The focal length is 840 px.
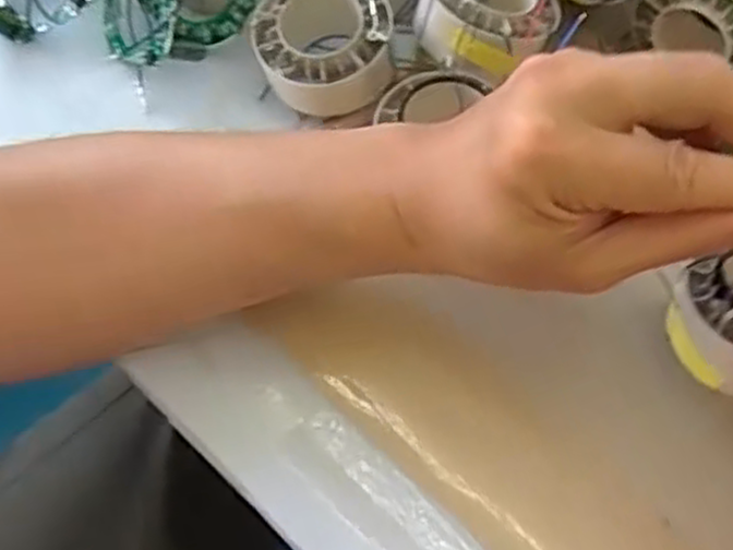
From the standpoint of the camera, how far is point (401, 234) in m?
0.301

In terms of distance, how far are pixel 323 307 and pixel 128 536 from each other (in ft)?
0.759

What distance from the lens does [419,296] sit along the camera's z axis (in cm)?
35.7

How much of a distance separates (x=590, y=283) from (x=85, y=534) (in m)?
0.353

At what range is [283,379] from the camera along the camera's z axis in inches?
14.72

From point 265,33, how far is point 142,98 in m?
0.078

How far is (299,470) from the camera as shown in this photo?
1.150ft

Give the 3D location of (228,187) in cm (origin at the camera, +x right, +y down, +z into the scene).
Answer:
(-5.1, -3.3, 32.0)

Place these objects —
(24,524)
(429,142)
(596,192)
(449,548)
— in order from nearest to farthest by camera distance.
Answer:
(596,192), (429,142), (449,548), (24,524)

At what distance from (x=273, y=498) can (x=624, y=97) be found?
20.8 cm

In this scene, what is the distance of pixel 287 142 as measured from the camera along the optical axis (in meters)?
0.330

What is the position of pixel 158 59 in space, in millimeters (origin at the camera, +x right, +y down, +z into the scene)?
(-101, -106, 425)

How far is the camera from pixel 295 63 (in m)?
0.400

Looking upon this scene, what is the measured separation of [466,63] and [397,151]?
100 mm

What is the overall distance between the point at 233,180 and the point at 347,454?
12.2 centimetres

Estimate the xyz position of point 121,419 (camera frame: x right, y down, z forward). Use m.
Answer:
(-0.145, 0.086, 0.524)

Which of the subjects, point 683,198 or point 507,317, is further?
point 507,317

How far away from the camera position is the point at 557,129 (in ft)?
0.801

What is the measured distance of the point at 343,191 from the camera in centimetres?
30.0

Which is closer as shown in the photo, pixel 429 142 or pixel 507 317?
pixel 429 142

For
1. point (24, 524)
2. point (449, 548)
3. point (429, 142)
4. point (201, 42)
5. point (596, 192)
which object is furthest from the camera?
point (24, 524)

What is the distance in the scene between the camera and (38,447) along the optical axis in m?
0.537

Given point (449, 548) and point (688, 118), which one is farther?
point (449, 548)
